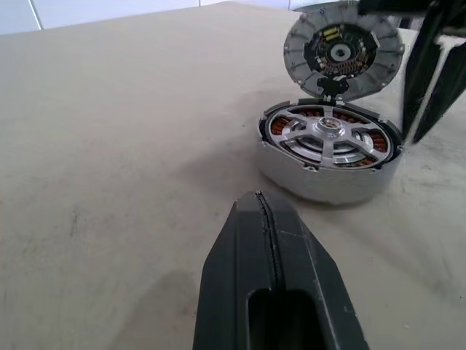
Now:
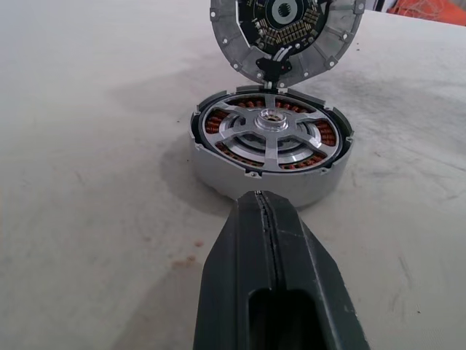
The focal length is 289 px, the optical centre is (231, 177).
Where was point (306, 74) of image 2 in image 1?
[361, 91]
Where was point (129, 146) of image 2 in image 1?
[202, 143]
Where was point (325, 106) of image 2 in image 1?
[380, 119]
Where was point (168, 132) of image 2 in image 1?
[235, 134]
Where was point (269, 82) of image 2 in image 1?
[328, 96]
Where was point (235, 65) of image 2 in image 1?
[298, 82]
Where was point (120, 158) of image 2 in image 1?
[194, 152]
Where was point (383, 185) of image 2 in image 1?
[432, 195]
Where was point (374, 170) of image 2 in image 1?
[424, 181]
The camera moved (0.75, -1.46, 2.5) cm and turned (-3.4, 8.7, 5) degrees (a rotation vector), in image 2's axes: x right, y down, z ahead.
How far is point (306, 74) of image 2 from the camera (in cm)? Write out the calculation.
In image 1: (361, 91)
Lens distortion: small
Without the rotation = (361, 91) rotated by (3.4, -8.7, -5) degrees = (305, 68)
Parallax in y = 68 − 74 = -6 px, too small to triangulate
Estimated depth ≈ 17.5 cm
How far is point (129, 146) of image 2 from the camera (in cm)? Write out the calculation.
In image 1: (202, 143)
Lens distortion: small
Without the rotation = (202, 143) rotated by (3.4, -8.7, -5) degrees = (152, 129)
Parallax in x = 152 − 129 = 23 px
Pixels from centre = 152 − 231 = -79 px
Depth = (focal length × move right − pixels from centre × move ahead) ÷ parallax = (289 × 0.75 − (-79) × 2.5) ÷ 23 = (216.75 − (-197.5)) ÷ 23 = 414.25 ÷ 23 = 18.0 cm
